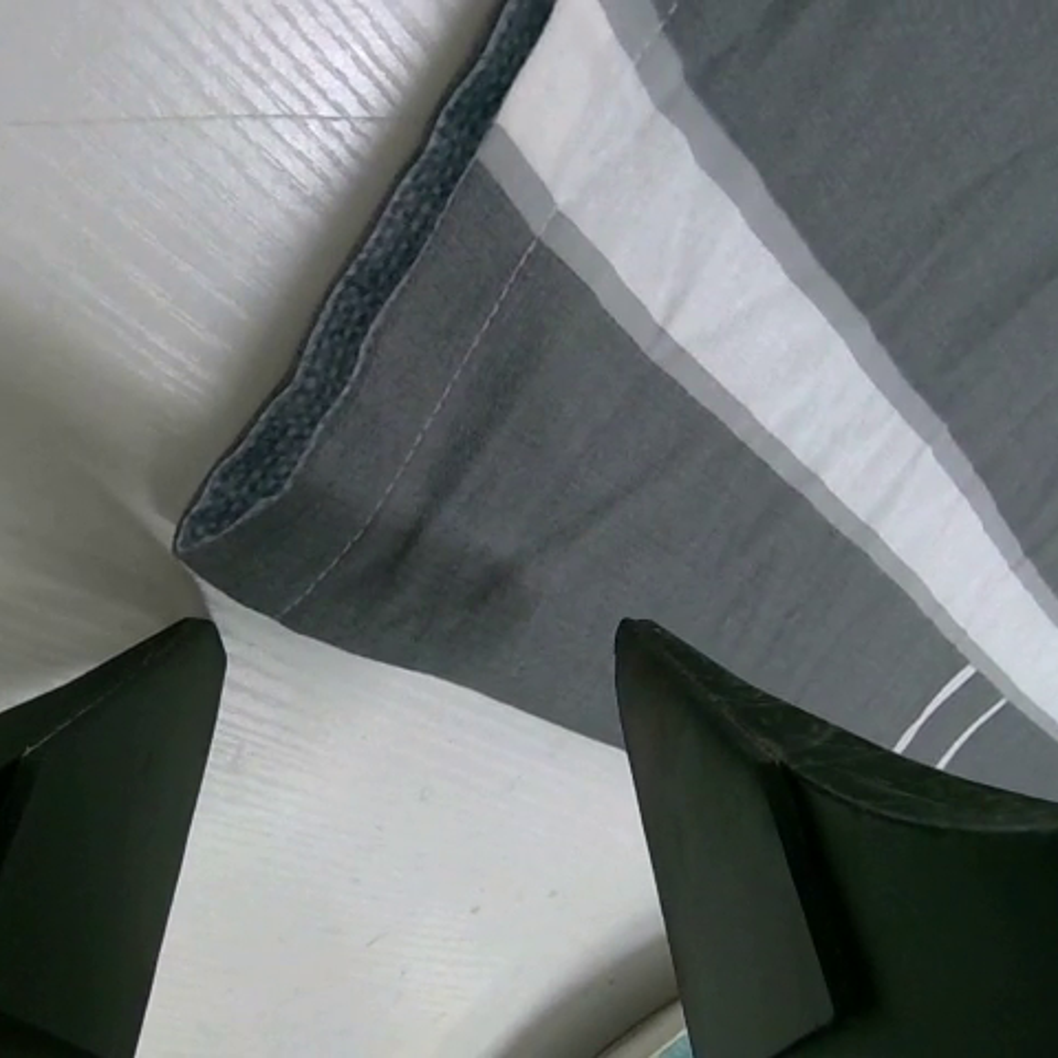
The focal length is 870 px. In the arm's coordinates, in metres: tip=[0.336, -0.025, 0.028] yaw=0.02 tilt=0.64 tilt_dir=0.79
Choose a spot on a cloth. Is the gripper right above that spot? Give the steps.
Cloth: at (730, 331)
Spot straight below the gripper: (379, 601)
Offset right in the image ≈ 0.079 m
Offset up in the image ≈ 0.041 m
Image right, in the arm's axes = (cos(yaw), sin(yaw)) = (cos(0.02), sin(0.02)) = (1.000, 0.020)
Image up, in the arm's axes = (-sin(yaw), cos(yaw)) = (-0.020, 1.000)
Move = offset right × image right + offset up × image up = 0.079 × (1.000, 0.020) + 0.041 × (-0.020, 1.000) = (0.078, 0.043) m
Target = tip + move = (0.336, -0.025) + (0.078, 0.043) = (0.414, 0.018) m
Distance to move = √(0.078² + 0.043²) = 0.089 m
Lined up (within 0.02 m)? 0.089 ≥ 0.02, so no
